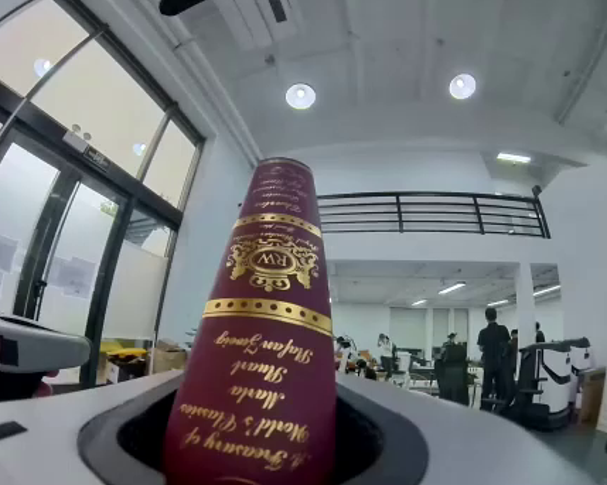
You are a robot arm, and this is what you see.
Input: Point (320, 103) — depth? Roughly is fine.
Output: 15 ft
Input: For the log: distance between point (355, 154) and point (348, 81)? Roughly is fine.
Output: 5 ft
Input: Which is closer to where the photo was taken from, point (355, 154) or point (118, 379)?
Output: point (118, 379)
